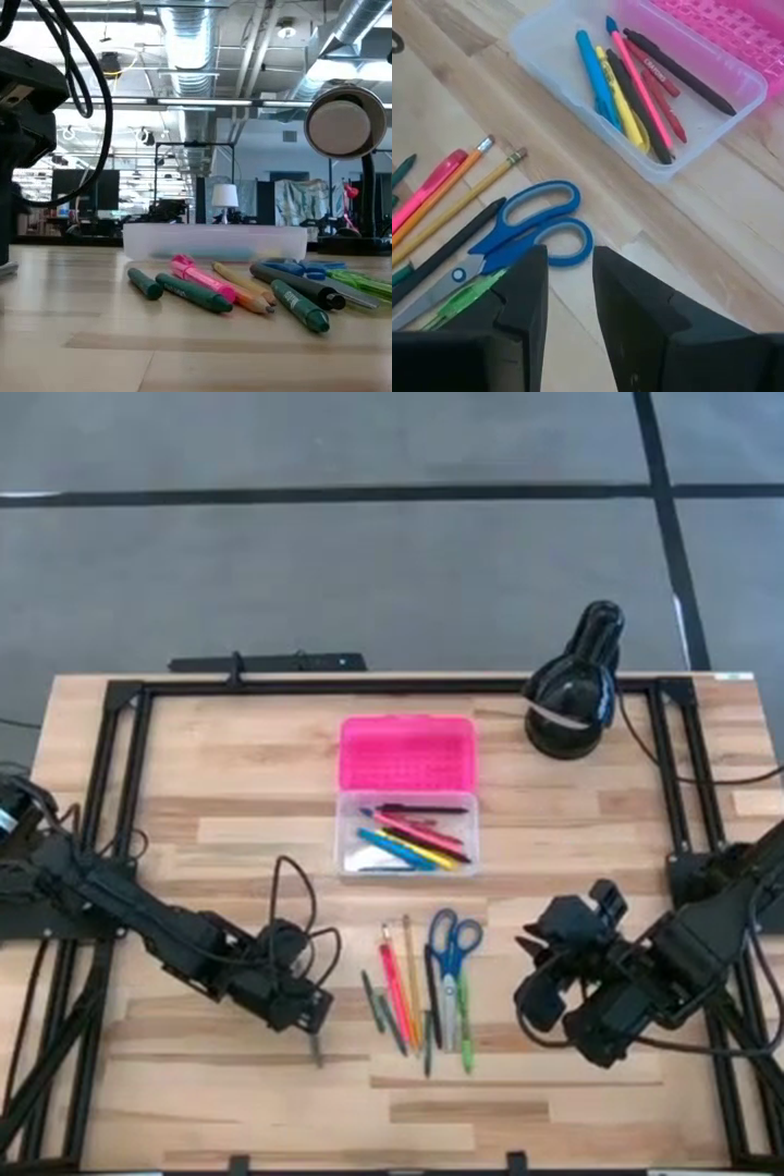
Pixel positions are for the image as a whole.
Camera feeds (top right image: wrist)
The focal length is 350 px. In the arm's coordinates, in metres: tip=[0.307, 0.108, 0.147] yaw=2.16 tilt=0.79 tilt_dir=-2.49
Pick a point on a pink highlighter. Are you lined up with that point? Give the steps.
Pink highlighter: at (397, 220)
Where the gripper would land if lowered straight down: (565, 318)
Error right in the picture ≈ -0.138 m
Error up in the picture ≈ 0.079 m
Picture right, in the arm's axes = (cos(yaw), sin(yaw)) = (cos(2.16), sin(2.16)) = (-0.556, 0.831)
Picture up, in the arm's axes = (-sin(yaw), cos(yaw)) = (-0.831, -0.556)
Move = error right * picture right + error up * picture up = -0.138 * (-0.556, 0.831) + 0.079 * (-0.831, -0.556) = (0.011, -0.159) m
Target = tip + move = (0.307, 0.108) + (0.011, -0.159) = (0.318, -0.051) m
Distance to move = sqrt(0.011^2 + (-0.159)^2) = 0.159 m
Lined up (within 0.02 m)? 0.159 >= 0.02, so no
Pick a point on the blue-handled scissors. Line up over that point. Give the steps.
Blue-handled scissors: at (530, 222)
Where the gripper would land if lowered straight down: (565, 318)
Error right in the picture ≈ -0.025 m
Error up in the picture ≈ 0.074 m
Picture right, in the arm's axes = (cos(yaw), sin(yaw)) = (cos(2.16), sin(2.16)) = (-0.556, 0.831)
Picture up, in the arm's axes = (-sin(yaw), cos(yaw)) = (-0.831, -0.556)
Move = error right * picture right + error up * picture up = -0.025 * (-0.556, 0.831) + 0.074 * (-0.831, -0.556) = (-0.048, -0.062) m
Target = tip + move = (0.307, 0.108) + (-0.048, -0.062) = (0.259, 0.046) m
Distance to move = sqrt((-0.048)^2 + (-0.062)^2) = 0.078 m
Already lined up (within 0.02 m)? 0.078 >= 0.02, so no
